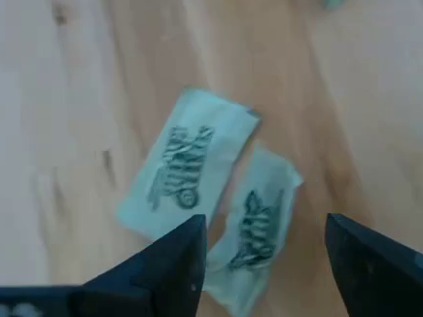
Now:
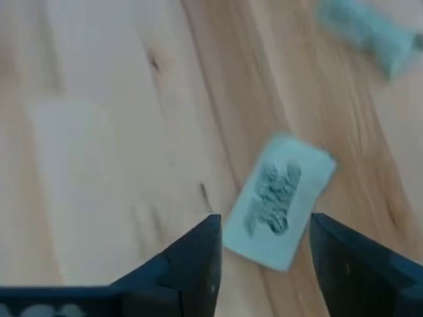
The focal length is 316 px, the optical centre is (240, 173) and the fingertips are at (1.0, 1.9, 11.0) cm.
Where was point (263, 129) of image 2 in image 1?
[175, 84]
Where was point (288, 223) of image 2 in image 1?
[198, 193]
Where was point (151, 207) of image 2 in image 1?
[52, 182]
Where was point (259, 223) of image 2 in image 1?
[163, 195]
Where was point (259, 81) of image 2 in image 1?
[173, 26]
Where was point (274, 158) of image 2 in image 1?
[184, 118]
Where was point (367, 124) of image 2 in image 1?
[301, 67]
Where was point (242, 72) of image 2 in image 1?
[154, 18]
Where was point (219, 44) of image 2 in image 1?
out of view
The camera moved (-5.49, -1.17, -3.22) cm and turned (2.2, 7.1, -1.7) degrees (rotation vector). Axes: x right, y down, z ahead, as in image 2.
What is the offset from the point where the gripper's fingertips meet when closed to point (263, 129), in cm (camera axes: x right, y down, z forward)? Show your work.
Same point in image 1: (175, 84)
Lens distortion: small
Without the rotation = (175, 84) rotated by (-2.2, -7.1, 1.7) degrees = (136, 92)
Parallax in x = 136 − 263 = -127 px
Pixels from centre = 136 − 240 = -104 px
Depth = (focal length × move right − pixels from centre × move ahead) / parallax = (316 × (-5.49) − (-104) × (-3.22)) / (-127) = (-1734.84 − 334.88) / (-127) = -2069.72 / (-127) = 16.3 cm
Right of the camera = (x − centre x) × depth / focal length = (263 − 240) × 16.3 / 316 = 1.2 cm
Down from the camera = (y − centre y) × depth / focal length = (129 − 173) × 16.3 / 316 = -2.3 cm
Offset = (right, down, depth) − fingertips = (1.2, -2.3, 16.3) − (1.0, 1.9, 11.0) = (0.2, -4.2, 5.3) cm
Between the fingers? no
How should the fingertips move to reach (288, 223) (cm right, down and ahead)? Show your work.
Same point in image 1: (198, 193)
Lens distortion: small
Without the rotation = (198, 193) rotated by (-2.2, -7.1, 1.7) degrees = (156, 204)
Parallax in x = 156 − 288 = -132 px
Pixels from centre = 156 − 240 = -84 px
Depth = (focal length × move right − pixels from centre × move ahead) / parallax = (316 × (-5.49) − (-84) × (-3.22)) / (-132) = (-1734.84 − 270.48) / (-132) = -2005.32 / (-132) = 15.2 cm
Right of the camera = (x − centre x) × depth / focal length = (288 − 240) × 15.2 / 316 = 2.3 cm
Down from the camera = (y − centre y) × depth / focal length = (223 − 173) × 15.2 / 316 = 2.4 cm
Offset = (right, down, depth) − fingertips = (2.3, 2.4, 15.2) − (1.0, 1.9, 11.0) = (1.3, 0.5, 4.2) cm
Between the fingers? no
